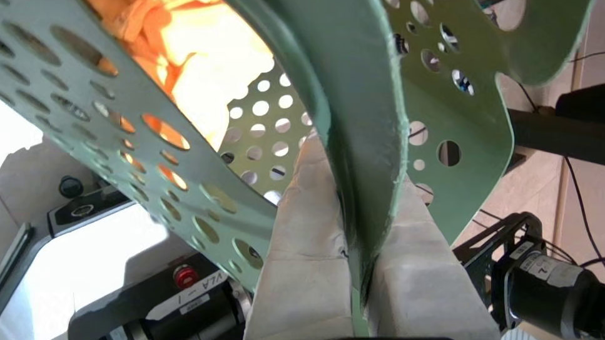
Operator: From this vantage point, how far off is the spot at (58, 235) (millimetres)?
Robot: 405
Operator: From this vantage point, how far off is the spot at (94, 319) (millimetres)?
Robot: 463
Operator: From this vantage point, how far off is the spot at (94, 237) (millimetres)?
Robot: 425
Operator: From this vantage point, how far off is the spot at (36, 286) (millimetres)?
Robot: 413
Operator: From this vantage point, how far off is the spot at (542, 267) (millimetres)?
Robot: 439
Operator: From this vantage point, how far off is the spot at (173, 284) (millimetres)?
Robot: 502
